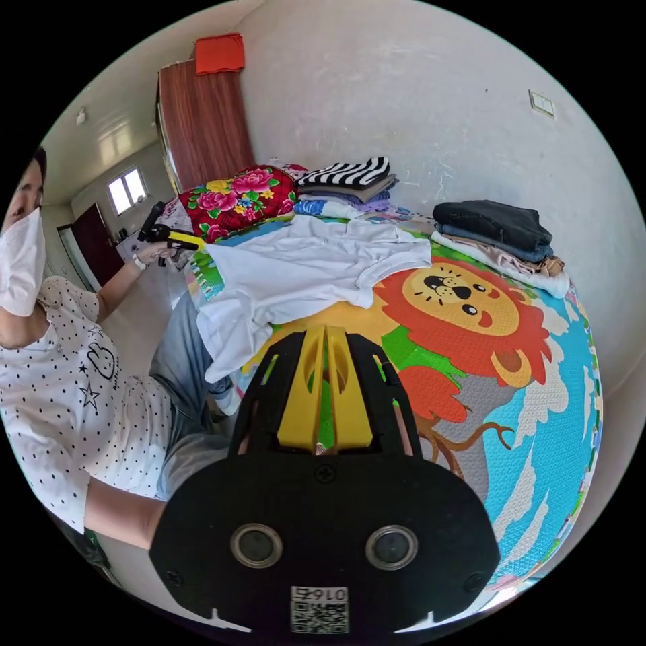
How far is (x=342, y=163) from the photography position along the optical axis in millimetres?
965

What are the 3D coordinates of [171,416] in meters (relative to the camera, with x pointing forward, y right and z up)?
(0.438, -0.478, -0.278)

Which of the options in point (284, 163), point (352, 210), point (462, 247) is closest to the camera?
point (462, 247)

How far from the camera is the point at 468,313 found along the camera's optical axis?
357 millimetres

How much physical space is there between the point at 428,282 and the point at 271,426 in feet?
1.689

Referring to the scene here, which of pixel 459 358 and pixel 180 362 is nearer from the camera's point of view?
pixel 459 358

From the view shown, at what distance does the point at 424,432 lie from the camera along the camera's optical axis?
0.218 m

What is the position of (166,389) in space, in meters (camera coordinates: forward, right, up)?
(0.508, -0.553, -0.215)

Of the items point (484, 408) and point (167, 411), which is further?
point (167, 411)

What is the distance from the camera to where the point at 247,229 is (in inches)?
39.73

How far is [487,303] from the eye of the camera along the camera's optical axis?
374 millimetres

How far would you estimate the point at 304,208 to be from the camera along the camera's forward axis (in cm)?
101.4

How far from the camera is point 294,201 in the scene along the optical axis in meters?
1.149

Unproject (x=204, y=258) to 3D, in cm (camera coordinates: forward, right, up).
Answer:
(82.0, -61.4, 35.2)

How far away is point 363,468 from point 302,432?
0.082ft

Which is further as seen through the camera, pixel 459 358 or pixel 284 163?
pixel 284 163

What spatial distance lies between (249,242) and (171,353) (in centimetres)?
60.6

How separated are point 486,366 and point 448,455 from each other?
18.0cm

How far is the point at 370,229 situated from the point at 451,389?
64.3 centimetres

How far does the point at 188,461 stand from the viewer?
348 mm

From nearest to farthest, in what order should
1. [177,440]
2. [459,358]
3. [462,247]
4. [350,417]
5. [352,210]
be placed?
1. [350,417]
2. [459,358]
3. [177,440]
4. [462,247]
5. [352,210]

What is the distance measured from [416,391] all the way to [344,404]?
243 millimetres

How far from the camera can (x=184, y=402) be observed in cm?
55.9
